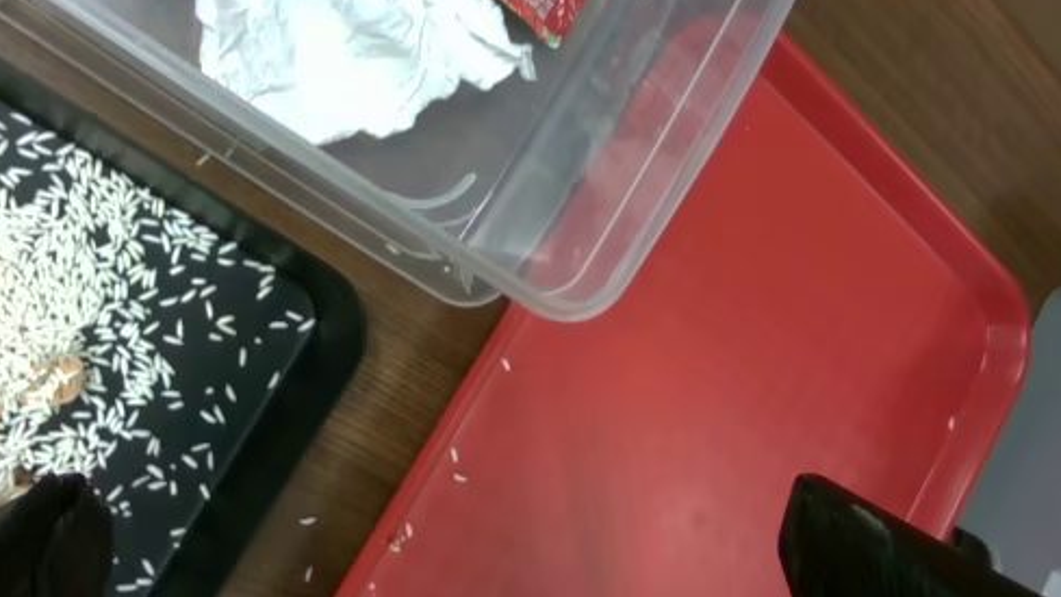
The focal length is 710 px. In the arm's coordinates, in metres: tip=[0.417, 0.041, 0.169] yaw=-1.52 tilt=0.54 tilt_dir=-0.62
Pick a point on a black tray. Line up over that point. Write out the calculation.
Black tray: at (302, 359)
Spot straight below the gripper: (276, 333)
Offset right in the image: about 0.010 m
Offset up in the image: about -0.011 m
Image right, in the arm's axes = (cos(yaw), sin(yaw)) = (cos(-1.52), sin(-1.52)) = (0.051, -0.999)
Image up, in the arm's axes = (-sin(yaw), cos(yaw)) = (0.999, 0.051)
Move = offset right * image right + offset up * image up = 0.010 * (0.051, -0.999) + (-0.011) * (0.999, 0.051) = (-0.010, -0.011) m
Target = tip + move = (0.417, 0.041) + (-0.010, -0.011) = (0.407, 0.030) m
Length of the move = sqrt((-0.010)^2 + (-0.011)^2) = 0.015 m
Lined up already (within 0.02 m)? 0.015 < 0.02, so yes
